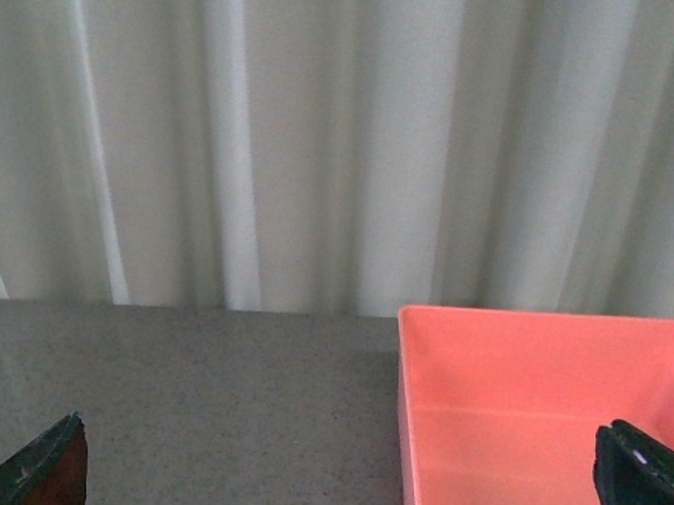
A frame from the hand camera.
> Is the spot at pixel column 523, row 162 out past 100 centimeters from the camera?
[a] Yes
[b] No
[b] No
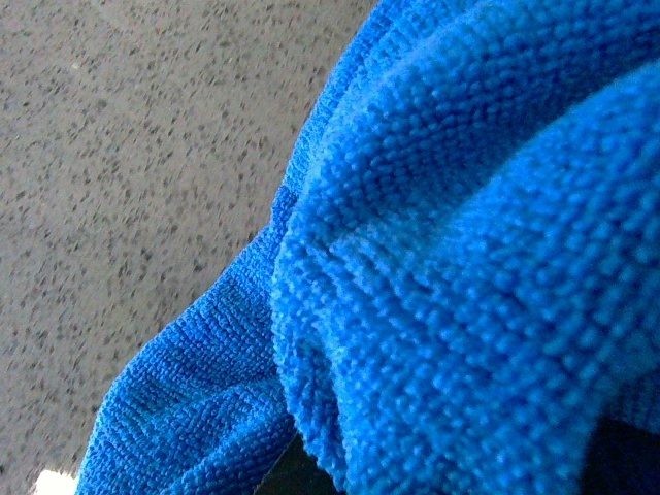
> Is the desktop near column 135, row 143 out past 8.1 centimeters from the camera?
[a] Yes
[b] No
[a] Yes
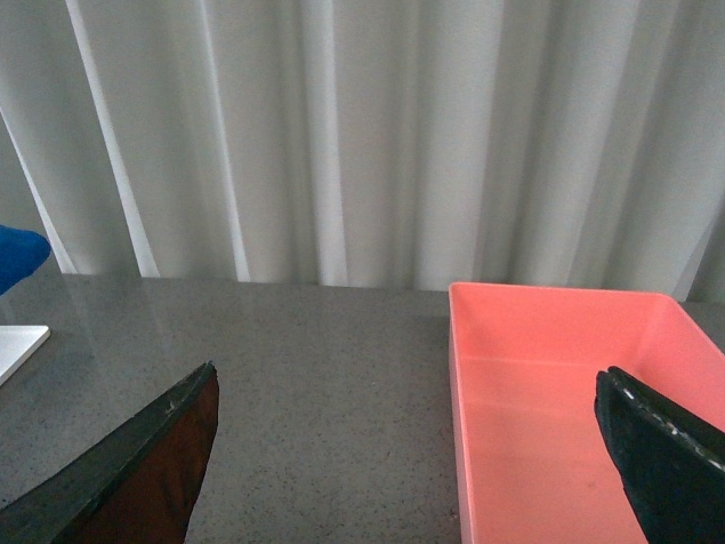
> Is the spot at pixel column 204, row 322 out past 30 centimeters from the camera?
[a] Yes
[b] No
[a] Yes
